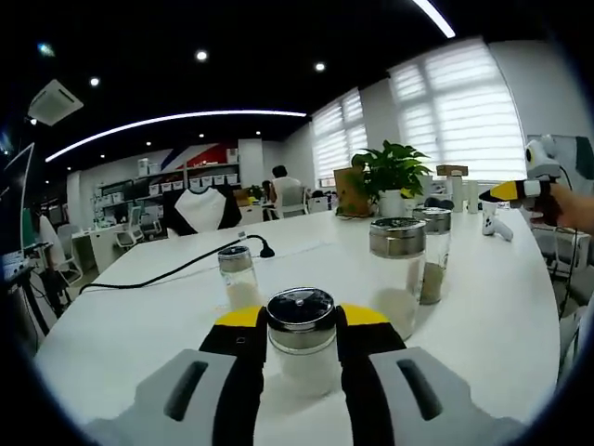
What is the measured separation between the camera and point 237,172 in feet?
15.474

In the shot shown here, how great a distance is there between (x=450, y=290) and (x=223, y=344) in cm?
29.8

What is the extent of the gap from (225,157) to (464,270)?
5.336 meters

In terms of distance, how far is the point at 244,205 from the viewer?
2.790m

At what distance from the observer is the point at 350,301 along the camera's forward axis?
25.0 cm

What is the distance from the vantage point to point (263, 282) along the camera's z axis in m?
0.336

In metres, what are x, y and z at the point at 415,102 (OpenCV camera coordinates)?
(1.476, -1.557, 1.916)

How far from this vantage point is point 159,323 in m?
0.191

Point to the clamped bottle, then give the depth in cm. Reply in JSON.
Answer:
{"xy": [301, 337], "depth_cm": 9.4}

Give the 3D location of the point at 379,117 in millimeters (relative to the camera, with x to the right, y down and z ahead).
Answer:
(1132, -1544, 2476)

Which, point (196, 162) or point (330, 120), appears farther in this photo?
point (196, 162)

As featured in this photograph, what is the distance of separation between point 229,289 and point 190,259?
337 mm

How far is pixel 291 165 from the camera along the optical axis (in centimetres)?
522.8

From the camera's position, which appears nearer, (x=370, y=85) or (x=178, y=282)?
(x=178, y=282)

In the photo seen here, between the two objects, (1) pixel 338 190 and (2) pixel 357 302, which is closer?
(2) pixel 357 302

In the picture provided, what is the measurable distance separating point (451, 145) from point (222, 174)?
4.775 metres

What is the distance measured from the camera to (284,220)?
1.079 m

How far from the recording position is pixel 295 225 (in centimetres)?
89.1
